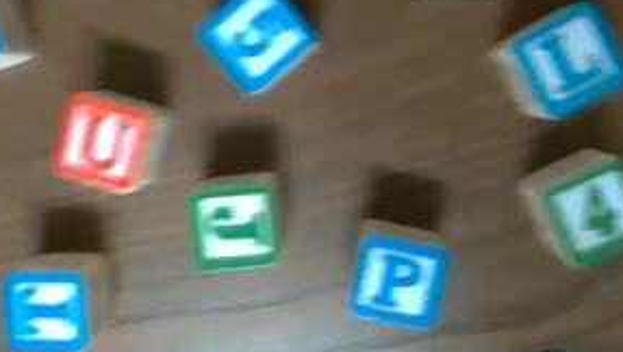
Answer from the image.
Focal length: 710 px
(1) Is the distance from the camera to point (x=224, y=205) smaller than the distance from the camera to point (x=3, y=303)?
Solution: Yes.
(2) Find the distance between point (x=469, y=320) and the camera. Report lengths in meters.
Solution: Depth: 0.285 m.
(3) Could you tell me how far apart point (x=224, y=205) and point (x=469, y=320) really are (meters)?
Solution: It comes to 0.111 m.
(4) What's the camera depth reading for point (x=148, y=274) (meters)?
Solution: The depth is 0.287 m.
